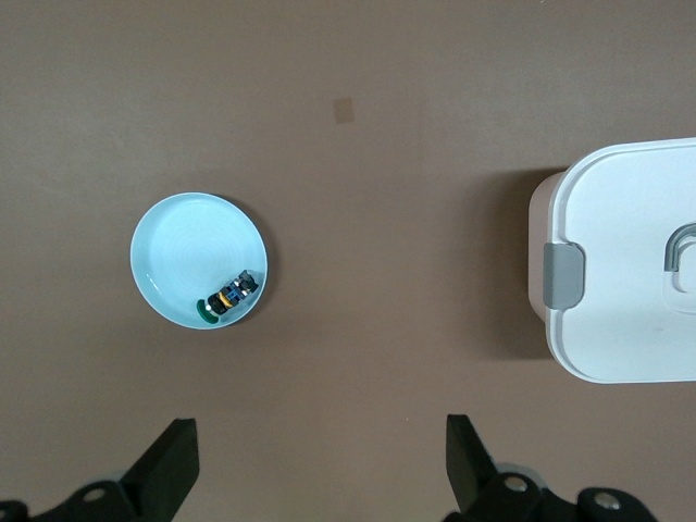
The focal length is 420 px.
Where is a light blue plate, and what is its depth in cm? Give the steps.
Location: (194, 241)
Edge pixels: (131, 261), (266, 261)
Size in the image = 266 - 131 = 135 px
True size ~ 18.5 cm
Depth = focal length * true size / size in the image = 420 * 18.5 / 135 = 57.6 cm
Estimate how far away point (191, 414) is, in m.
0.620
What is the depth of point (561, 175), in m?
0.411
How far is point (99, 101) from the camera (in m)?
0.539
